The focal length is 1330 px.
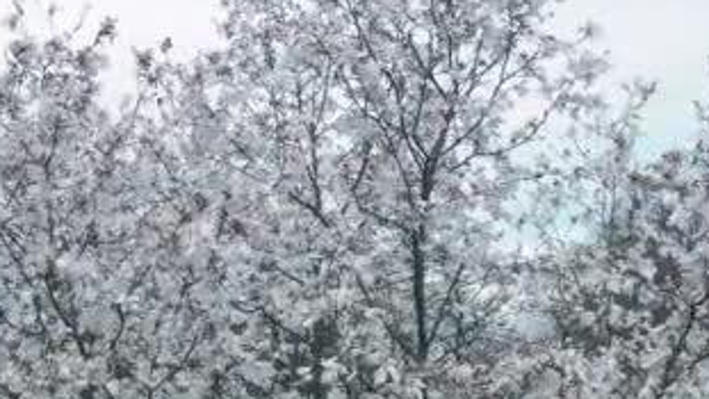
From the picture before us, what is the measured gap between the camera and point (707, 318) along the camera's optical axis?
19.7 ft

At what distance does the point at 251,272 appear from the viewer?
19.1ft

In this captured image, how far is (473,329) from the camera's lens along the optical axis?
7.07 m

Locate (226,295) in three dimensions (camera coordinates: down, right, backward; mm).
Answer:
(418, -558, -5808)

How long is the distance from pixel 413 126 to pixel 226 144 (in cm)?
97

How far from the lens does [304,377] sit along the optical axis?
6.30 metres

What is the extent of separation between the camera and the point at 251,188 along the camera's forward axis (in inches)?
253

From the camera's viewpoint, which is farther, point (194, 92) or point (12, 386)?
point (194, 92)

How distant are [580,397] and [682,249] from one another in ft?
3.25

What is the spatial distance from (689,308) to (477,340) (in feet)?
4.92

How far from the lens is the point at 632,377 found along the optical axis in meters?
5.76

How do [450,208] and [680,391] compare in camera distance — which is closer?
[680,391]

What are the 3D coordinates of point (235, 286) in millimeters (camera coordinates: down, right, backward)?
(381, -521, -5850)

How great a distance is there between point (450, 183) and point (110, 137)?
1764mm

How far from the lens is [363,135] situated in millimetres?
6850

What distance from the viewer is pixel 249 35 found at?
725 cm

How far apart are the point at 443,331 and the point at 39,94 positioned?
2.44m

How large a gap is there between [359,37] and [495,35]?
70 centimetres

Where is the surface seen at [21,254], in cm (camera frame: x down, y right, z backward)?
(25, -153, -606)

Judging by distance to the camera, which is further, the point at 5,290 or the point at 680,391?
the point at 5,290

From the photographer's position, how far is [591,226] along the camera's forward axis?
7.45m
